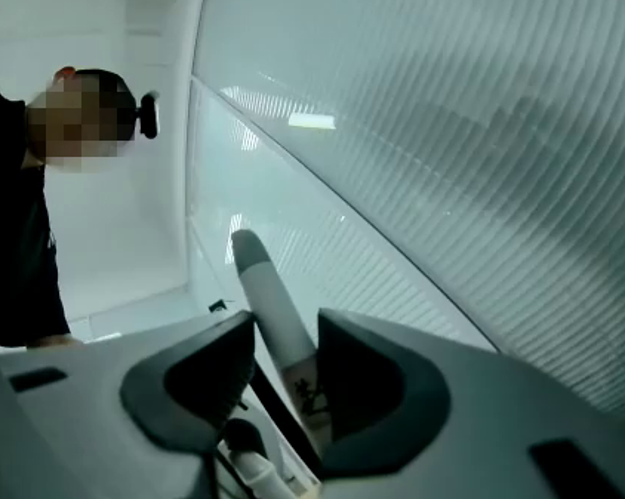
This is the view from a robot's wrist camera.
How much farther from the camera is the surface at (305, 199) than the surface at (413, 196)?
[a] 10cm
[b] 42cm
[c] 21cm
-> [c]
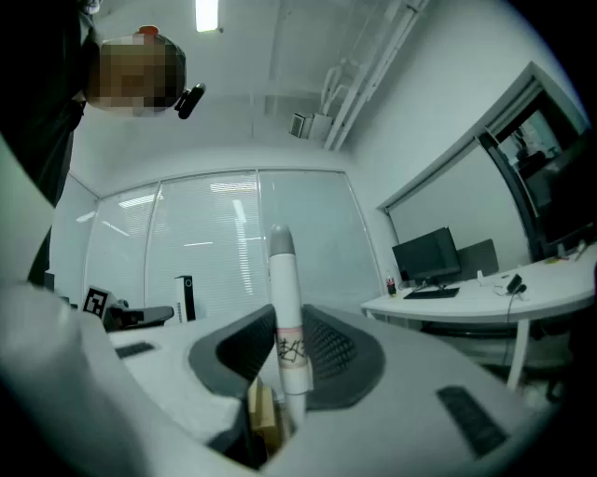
How much farther from the camera is the dark monitor at (426, 258) than the white broom handle at (284, 318)?
[a] 164cm
[b] 84cm
[c] 43cm
-> [b]
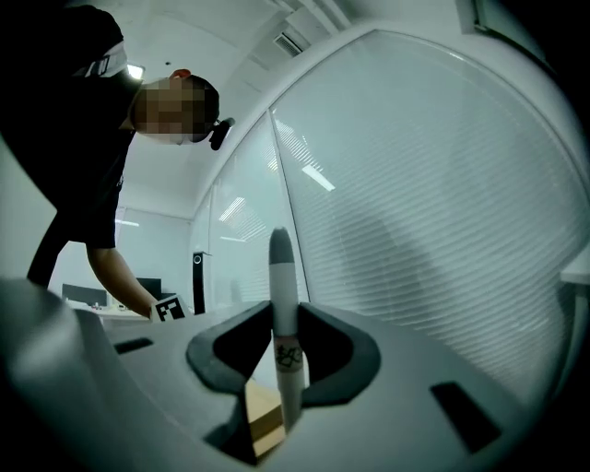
How much farther from the camera is the surface at (316, 112) than the thin broom handle at (281, 313)?
[a] 49cm
[b] 30cm
-> [a]
